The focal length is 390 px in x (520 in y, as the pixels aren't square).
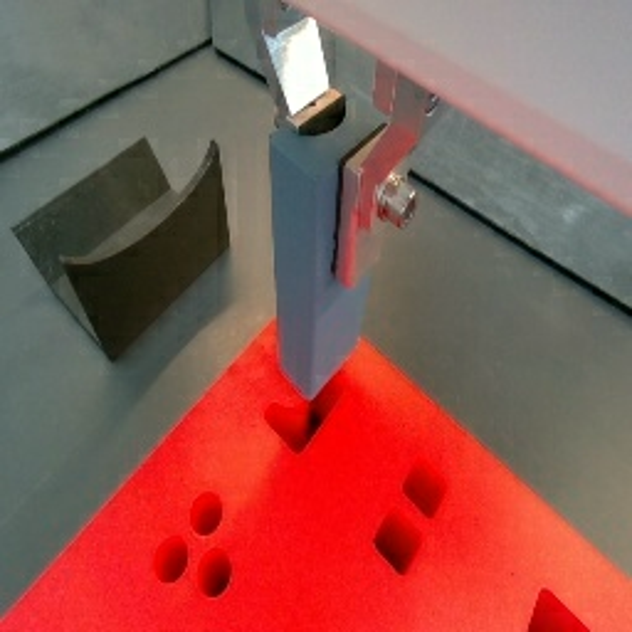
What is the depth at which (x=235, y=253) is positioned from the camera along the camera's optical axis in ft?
1.08

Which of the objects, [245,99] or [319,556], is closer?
[319,556]

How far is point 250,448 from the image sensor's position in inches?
7.71

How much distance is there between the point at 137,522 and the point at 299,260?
119 mm

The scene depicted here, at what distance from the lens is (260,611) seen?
16.2 centimetres

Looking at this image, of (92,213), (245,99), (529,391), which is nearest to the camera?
(529,391)

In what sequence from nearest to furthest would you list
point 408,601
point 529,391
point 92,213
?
point 408,601, point 529,391, point 92,213

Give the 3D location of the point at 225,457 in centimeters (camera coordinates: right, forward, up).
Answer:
(-4.1, 19.3, -5.2)

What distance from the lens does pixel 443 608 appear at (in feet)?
0.54

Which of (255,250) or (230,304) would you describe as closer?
(230,304)

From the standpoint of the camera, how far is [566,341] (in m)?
0.30

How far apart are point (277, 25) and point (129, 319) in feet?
0.68

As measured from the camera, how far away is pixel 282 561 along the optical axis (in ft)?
0.56

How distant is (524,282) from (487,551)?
0.21m

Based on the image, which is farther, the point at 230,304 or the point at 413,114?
the point at 230,304

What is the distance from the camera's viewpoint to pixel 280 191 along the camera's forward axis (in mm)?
136

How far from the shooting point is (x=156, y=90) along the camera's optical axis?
0.45m

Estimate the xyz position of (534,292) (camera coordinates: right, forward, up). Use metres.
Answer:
(0.190, 0.322, 0.016)

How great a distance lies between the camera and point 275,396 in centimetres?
21.1

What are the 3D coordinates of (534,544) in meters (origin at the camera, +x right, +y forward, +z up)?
(0.106, 0.179, -0.079)

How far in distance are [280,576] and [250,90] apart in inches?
16.16

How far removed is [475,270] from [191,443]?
256 mm

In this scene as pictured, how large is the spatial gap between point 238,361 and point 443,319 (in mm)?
169
